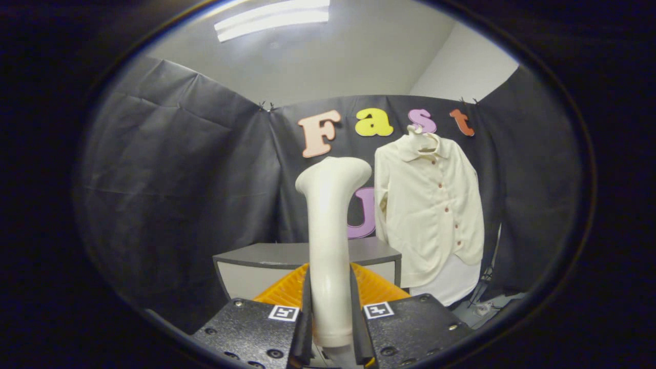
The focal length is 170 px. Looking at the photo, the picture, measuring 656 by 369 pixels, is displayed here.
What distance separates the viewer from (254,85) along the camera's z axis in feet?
5.334

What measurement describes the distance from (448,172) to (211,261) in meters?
0.989

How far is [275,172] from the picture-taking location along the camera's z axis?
0.860 m

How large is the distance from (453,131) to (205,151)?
1.467 m

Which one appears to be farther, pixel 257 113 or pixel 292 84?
pixel 292 84

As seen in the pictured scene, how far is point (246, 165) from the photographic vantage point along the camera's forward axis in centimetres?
74.6

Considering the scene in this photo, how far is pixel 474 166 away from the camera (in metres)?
0.828

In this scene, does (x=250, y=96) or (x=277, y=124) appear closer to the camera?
(x=277, y=124)

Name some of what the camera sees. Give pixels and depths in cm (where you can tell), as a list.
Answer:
- pale hanger [423, 141]
- long ceiling light [272, 17]
- desk [266, 257]: 40.5 cm
- garment steamer [328, 241]: 13.0 cm
- clothes [430, 210]: 49.5 cm

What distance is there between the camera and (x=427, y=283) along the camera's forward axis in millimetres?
409

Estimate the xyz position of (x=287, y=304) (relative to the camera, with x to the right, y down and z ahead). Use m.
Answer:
(-0.026, 0.077, 0.075)

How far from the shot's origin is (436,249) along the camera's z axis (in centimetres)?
44.8

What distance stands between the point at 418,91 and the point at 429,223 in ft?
8.473

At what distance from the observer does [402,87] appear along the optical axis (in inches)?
80.35

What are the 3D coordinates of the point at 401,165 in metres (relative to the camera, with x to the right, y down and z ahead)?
(0.246, -0.103, 0.551)

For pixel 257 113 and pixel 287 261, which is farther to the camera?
pixel 257 113

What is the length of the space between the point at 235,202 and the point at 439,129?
1310 millimetres

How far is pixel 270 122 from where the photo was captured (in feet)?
3.287
